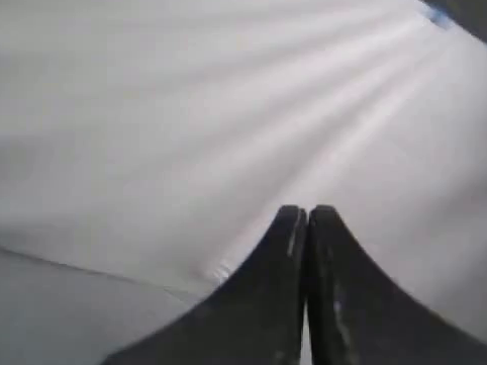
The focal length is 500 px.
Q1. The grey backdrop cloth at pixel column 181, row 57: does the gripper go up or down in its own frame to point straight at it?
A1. down

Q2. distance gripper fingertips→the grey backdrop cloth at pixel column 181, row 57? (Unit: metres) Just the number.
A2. 0.445

